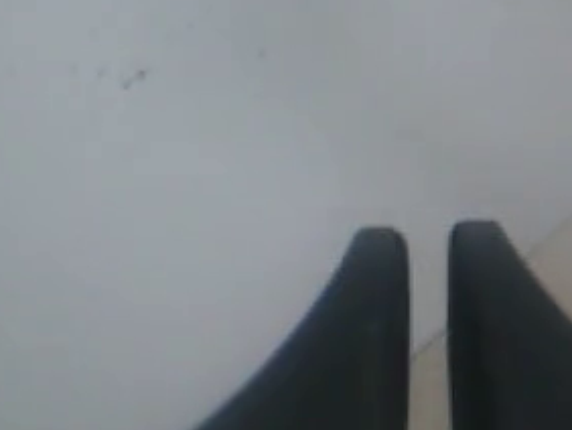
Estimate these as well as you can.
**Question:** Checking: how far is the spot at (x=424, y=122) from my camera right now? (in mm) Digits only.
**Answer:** 637

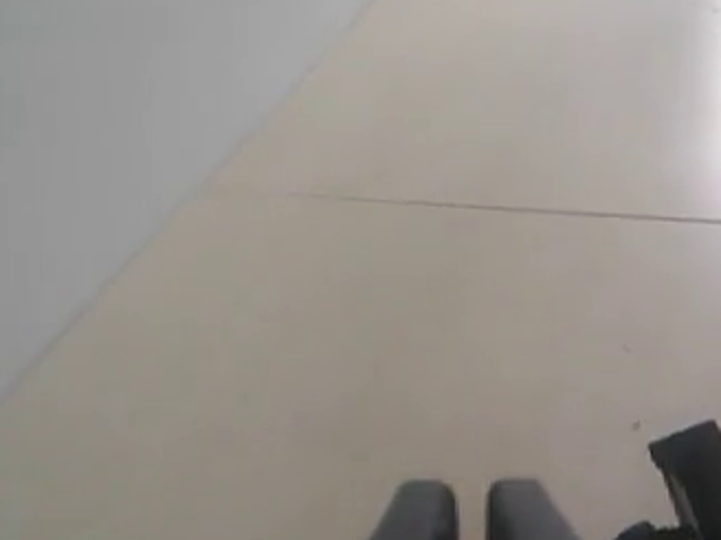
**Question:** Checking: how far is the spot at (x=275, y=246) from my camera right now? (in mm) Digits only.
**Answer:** 743

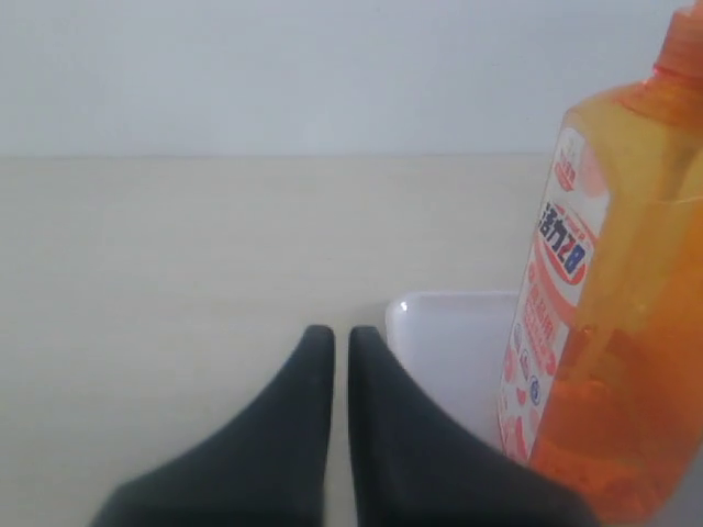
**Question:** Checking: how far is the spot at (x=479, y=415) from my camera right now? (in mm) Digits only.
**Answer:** 334

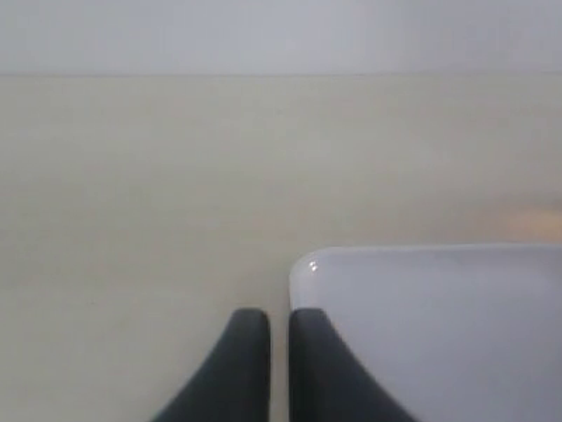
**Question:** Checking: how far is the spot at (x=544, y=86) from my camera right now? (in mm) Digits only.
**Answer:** 657

